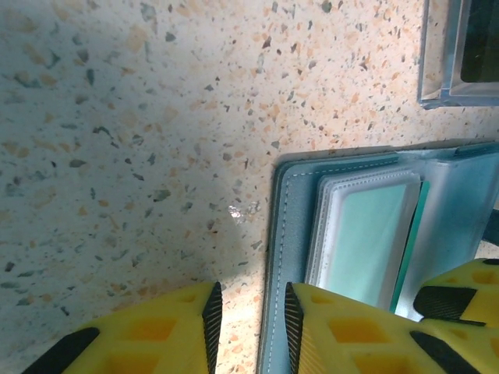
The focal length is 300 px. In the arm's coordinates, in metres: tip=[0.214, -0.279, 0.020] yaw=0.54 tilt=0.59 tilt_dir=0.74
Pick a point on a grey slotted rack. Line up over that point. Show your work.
Grey slotted rack: pixel (459, 55)
Where the gripper would land: (237, 280)
Gap right in the image: about 0.096 m
Gap up in the image: about 0.071 m
Image right, in the arm's axes = (cos(yaw), sin(yaw)) = (cos(0.54), sin(0.54)) = (0.858, 0.514)
Image up, in the arm's axes = (-sin(yaw), cos(yaw)) = (-0.514, 0.858)
Move = gap right * image right + gap up * image up = 0.096 * (0.858, 0.514) + 0.071 * (-0.514, 0.858) = (0.046, 0.110) m
Goal = tip + move = (0.214, -0.279) + (0.046, 0.110) = (0.260, -0.169) m
Distance to move = sqrt(0.046^2 + 0.110^2) = 0.119 m
Lined up already (within 0.02 m)? 0.119 >= 0.02, so no
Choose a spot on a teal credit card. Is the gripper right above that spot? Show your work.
Teal credit card: pixel (366, 241)
Where the gripper would land: (237, 280)
Gap right in the image: about 0.051 m
Gap up in the image: about 0.003 m
Image right, in the arm's axes = (cos(yaw), sin(yaw)) = (cos(0.54), sin(0.54)) = (0.858, 0.514)
Image up, in the arm's axes = (-sin(yaw), cos(yaw)) = (-0.514, 0.858)
Move = gap right * image right + gap up * image up = 0.051 * (0.858, 0.514) + 0.003 * (-0.514, 0.858) = (0.042, 0.029) m
Goal = tip + move = (0.214, -0.279) + (0.042, 0.029) = (0.256, -0.250) m
Distance to move = sqrt(0.042^2 + 0.029^2) = 0.051 m
Lined up (within 0.02 m)? 0.051 >= 0.02, so no
